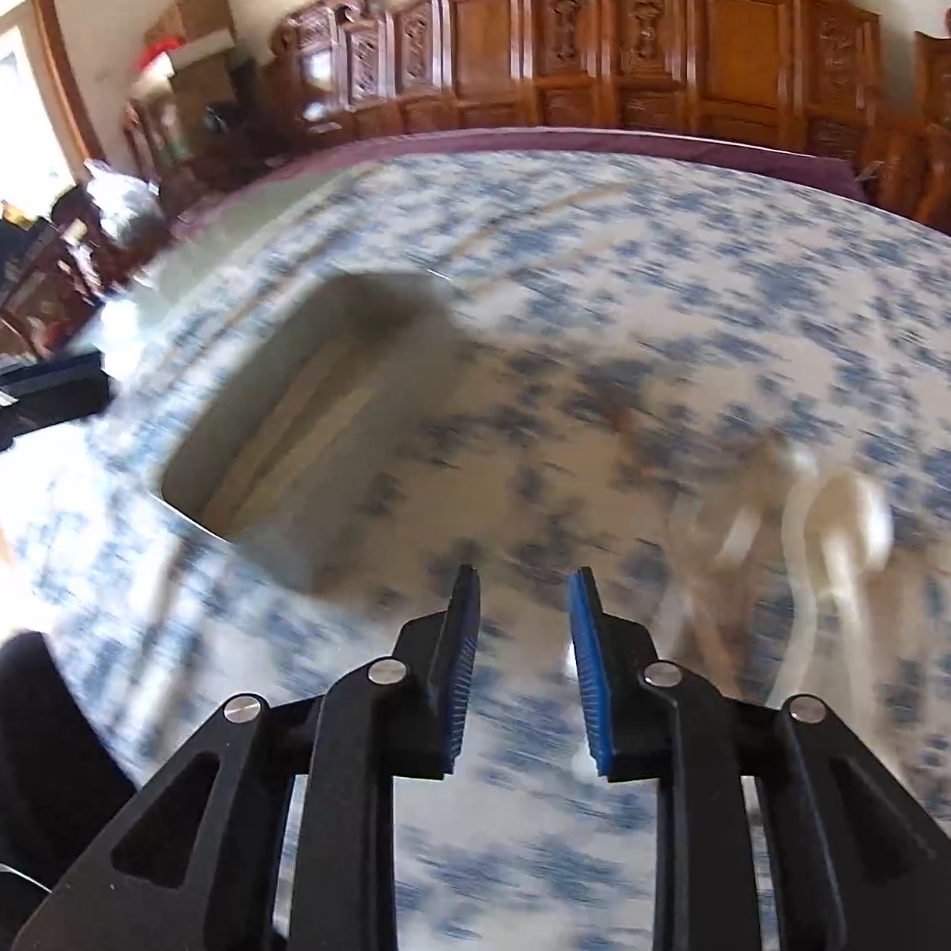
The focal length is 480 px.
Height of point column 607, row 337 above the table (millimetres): 0
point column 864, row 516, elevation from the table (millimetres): 18
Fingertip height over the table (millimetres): 82
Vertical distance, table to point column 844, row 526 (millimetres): 16
